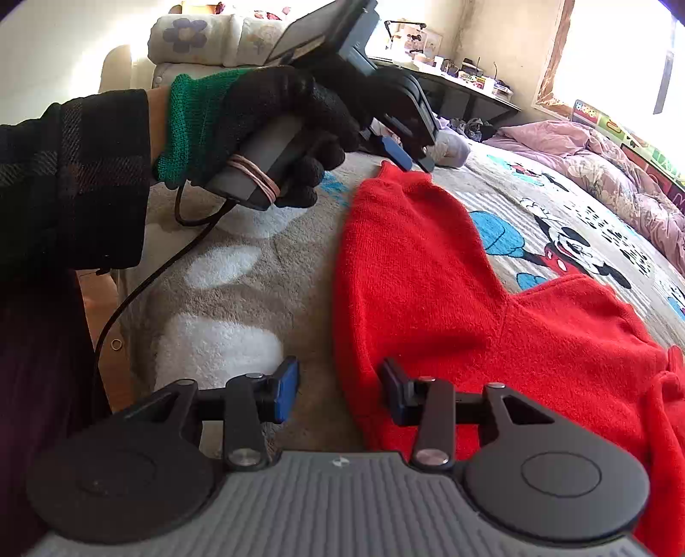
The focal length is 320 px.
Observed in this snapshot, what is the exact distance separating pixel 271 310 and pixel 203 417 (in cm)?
10.5

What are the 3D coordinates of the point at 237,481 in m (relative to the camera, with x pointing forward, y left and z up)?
(0.050, 0.019, -0.036)

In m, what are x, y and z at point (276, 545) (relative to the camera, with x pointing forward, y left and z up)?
(0.036, 0.009, -0.038)

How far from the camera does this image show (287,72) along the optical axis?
0.156 m

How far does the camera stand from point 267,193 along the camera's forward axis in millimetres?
188

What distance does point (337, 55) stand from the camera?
152mm

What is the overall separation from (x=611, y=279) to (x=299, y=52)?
518 millimetres

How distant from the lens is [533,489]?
43 millimetres

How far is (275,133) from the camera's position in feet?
0.583

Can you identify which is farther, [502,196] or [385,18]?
[385,18]

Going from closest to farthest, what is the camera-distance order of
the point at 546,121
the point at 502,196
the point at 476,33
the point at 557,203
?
the point at 502,196, the point at 557,203, the point at 546,121, the point at 476,33

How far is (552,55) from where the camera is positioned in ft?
3.776

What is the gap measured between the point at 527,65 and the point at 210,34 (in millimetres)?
1979

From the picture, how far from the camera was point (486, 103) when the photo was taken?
1.633 metres

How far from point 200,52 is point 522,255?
46.4 centimetres

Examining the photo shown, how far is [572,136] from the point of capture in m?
1.107

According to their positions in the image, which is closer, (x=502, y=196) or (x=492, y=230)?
(x=492, y=230)
